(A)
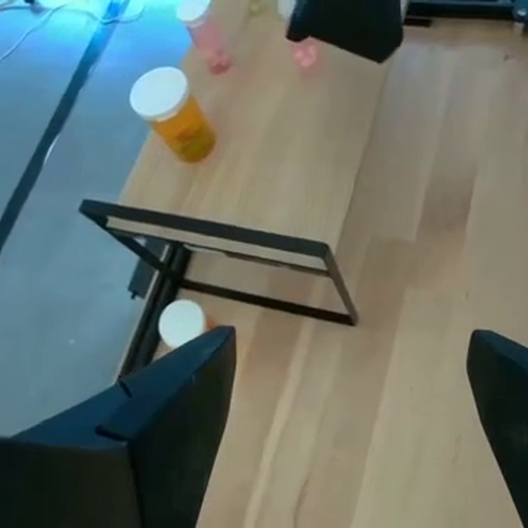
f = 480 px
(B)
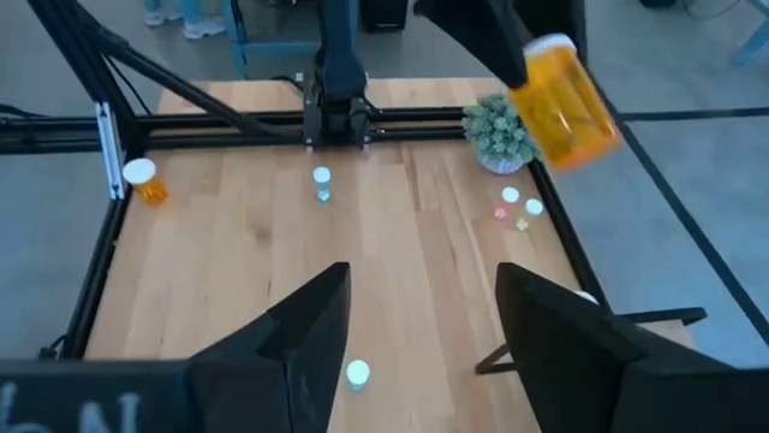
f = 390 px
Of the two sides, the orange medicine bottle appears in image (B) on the right.
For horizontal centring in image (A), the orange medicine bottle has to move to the right.
